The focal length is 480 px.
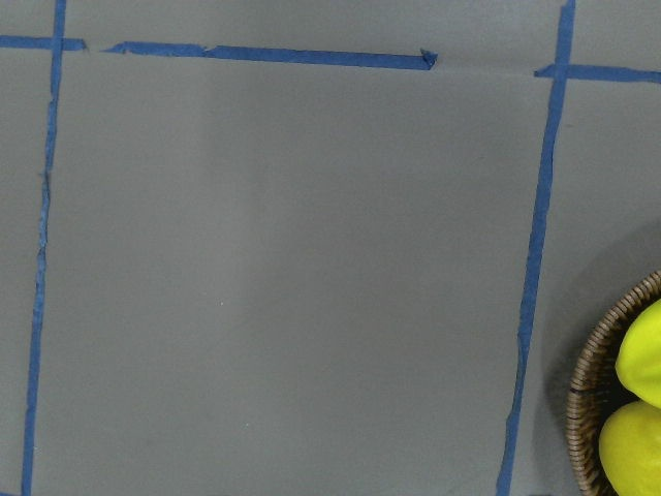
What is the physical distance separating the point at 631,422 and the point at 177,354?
32.8 cm

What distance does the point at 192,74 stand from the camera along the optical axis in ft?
1.239

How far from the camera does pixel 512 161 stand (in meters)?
0.344

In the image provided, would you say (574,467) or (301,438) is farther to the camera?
(301,438)

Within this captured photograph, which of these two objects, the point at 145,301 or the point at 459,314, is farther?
the point at 145,301

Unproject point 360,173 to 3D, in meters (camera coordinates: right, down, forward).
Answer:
(0.022, -0.056, 0.361)

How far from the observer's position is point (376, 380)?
36.8 cm

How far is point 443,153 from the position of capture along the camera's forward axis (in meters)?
0.351

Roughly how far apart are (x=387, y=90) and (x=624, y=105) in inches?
6.49

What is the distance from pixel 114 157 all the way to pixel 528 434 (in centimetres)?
38.8

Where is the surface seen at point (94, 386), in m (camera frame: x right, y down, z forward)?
(-0.201, 0.119, 0.405)

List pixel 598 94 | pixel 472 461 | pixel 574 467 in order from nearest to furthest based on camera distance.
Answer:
pixel 574 467
pixel 598 94
pixel 472 461

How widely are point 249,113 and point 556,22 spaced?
232 millimetres

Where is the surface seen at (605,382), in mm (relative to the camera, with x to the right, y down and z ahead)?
(185, 92, 321)

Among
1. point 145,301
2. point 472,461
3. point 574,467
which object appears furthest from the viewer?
point 145,301

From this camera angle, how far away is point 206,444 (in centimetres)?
39.2

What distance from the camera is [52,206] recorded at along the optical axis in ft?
1.318

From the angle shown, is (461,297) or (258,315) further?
(258,315)

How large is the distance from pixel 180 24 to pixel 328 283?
0.236 m

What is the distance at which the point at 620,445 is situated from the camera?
29.2cm

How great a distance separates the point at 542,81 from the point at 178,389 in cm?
36.7

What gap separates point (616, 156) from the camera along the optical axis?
334mm

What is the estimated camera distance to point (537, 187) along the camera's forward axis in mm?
343
